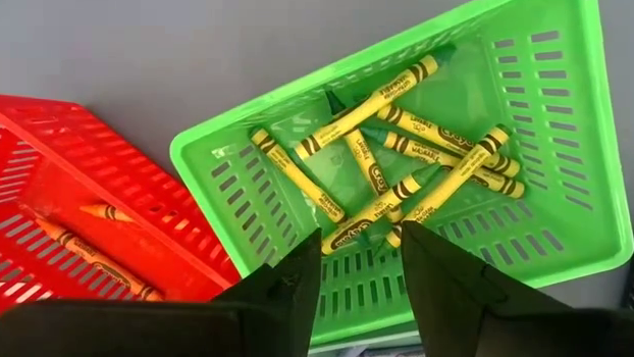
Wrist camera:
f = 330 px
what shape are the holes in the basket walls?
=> Small elongated slots
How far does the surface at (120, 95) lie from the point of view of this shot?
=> 18.3 centimetres
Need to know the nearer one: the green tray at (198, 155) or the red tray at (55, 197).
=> the green tray
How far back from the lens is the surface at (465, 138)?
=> 16.8 centimetres
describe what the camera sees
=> A green plastic basket holds several crayons in yellow wrappers, lying in a loose pile. A red basket with orange crayons sits to the left on a grey surface. Dark gripper fingers reach in from the bottom edge.
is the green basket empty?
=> No, it has crayons in it
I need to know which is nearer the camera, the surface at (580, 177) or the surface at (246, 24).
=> the surface at (580, 177)
